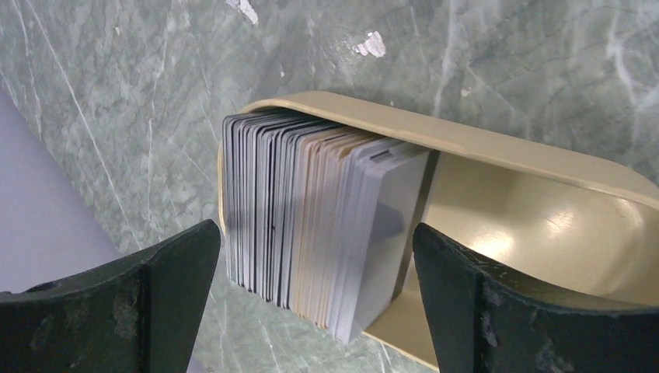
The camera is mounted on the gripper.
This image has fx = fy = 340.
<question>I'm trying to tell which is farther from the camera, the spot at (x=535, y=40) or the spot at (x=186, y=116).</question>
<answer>the spot at (x=186, y=116)</answer>
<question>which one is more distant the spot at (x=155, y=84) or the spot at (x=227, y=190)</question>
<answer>the spot at (x=155, y=84)</answer>
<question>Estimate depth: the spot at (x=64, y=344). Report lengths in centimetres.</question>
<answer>~6.3 cm</answer>
